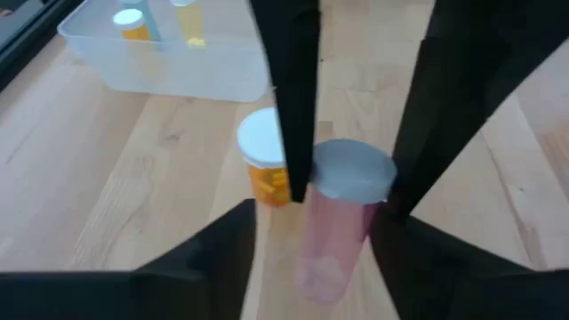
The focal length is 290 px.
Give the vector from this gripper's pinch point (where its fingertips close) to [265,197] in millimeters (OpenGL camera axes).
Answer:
(-26, -7, -109)

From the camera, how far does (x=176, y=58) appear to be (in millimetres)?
249

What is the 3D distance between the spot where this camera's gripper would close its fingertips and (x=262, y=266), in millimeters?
108

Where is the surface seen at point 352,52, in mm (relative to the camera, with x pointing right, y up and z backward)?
(76, 127, -331)

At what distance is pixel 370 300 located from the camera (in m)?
0.187

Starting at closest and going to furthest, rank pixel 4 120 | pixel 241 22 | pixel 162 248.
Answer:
pixel 162 248, pixel 4 120, pixel 241 22

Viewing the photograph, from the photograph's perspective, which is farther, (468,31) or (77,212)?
(77,212)

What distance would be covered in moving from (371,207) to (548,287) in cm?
4.8

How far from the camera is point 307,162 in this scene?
0.078 meters

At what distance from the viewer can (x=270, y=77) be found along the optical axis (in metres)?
0.067

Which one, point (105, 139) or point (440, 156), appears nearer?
point (440, 156)

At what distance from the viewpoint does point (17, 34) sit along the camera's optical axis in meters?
0.330

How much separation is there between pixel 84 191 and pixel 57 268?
61 millimetres

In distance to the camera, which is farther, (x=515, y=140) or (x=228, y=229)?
(x=515, y=140)

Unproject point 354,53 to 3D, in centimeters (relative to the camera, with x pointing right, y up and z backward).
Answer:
(7.8, 12.6, -33.1)

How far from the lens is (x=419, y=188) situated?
7.8 cm

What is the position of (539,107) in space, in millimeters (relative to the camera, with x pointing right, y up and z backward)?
(251, 56, -283)

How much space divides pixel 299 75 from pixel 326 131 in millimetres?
204

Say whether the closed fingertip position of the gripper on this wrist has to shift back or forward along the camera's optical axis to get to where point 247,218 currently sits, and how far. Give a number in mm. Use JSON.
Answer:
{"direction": "back", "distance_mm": 21}

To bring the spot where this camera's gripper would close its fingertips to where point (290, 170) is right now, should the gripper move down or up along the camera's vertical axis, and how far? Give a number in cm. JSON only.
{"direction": "up", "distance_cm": 1.7}

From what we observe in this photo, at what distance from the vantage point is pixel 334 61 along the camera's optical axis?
323 mm

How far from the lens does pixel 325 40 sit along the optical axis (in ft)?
1.135

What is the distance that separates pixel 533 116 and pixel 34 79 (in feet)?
1.699

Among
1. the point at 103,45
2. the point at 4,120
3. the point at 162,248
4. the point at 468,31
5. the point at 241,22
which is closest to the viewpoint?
the point at 468,31

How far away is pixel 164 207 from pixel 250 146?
99 mm

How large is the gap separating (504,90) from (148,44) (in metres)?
0.254

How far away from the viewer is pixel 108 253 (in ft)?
0.673
